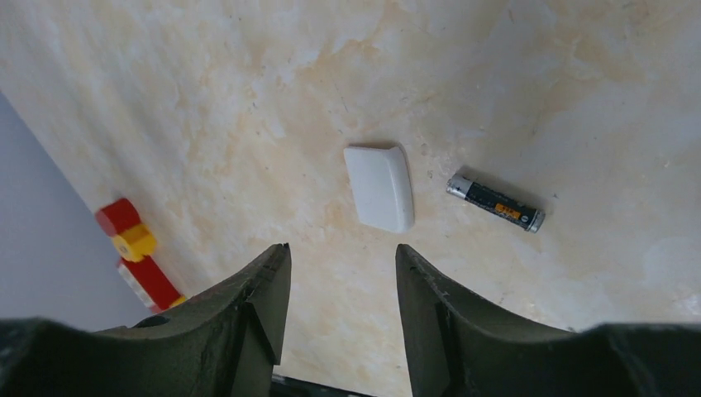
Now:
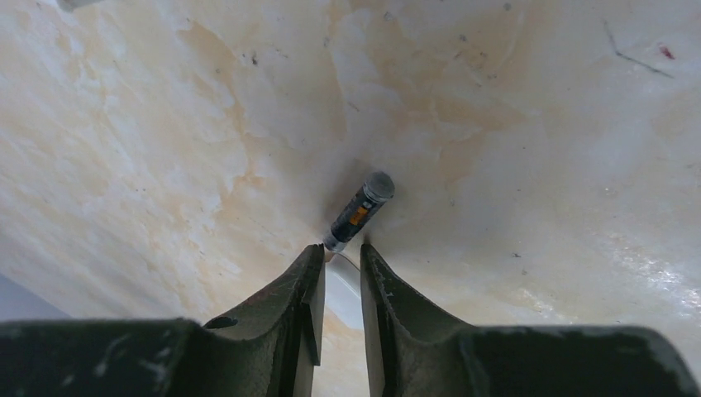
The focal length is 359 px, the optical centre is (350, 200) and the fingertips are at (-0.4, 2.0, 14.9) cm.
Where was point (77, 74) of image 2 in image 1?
out of view
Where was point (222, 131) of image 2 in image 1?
out of view
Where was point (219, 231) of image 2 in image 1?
[291, 88]
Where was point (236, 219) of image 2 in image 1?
[318, 81]
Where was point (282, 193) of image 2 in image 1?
[386, 70]
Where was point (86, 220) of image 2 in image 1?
[141, 28]
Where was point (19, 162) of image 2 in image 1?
out of view
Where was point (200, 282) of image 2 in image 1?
[228, 135]
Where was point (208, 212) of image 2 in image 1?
[294, 66]
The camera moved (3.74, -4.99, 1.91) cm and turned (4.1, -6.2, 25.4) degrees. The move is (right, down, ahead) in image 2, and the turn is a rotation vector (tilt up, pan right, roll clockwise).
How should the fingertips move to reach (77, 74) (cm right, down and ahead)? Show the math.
In image 1: out of view, so can't triangulate
Estimated depth ≈ 15.0 cm
Right of the camera ≈ -11.6 cm
Down from the camera ≈ -5.4 cm
From the fingertips = (right, down, depth) - fingertips = (-11.6, -5.4, 15.0) - (-0.4, 2.0, 14.9) = (-11.2, -7.4, 0.1) cm
Is that point where the fingertips would close? no
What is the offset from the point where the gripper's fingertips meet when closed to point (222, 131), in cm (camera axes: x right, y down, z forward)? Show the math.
In image 1: out of view, so can't triangulate
Estimated depth ≈ 13.7 cm
Right of the camera = (x - centre x) · depth / focal length = (222 - 350) · 13.7 / 359 = -4.9 cm
Down from the camera = (y - centre y) · depth / focal length = (131 - 200) · 13.7 / 359 = -2.6 cm
From the fingertips = (right, down, depth) - fingertips = (-4.9, -2.6, 13.7) - (-0.4, 2.0, 14.9) = (-4.5, -4.6, -1.2) cm
Is that point where the fingertips would close? no
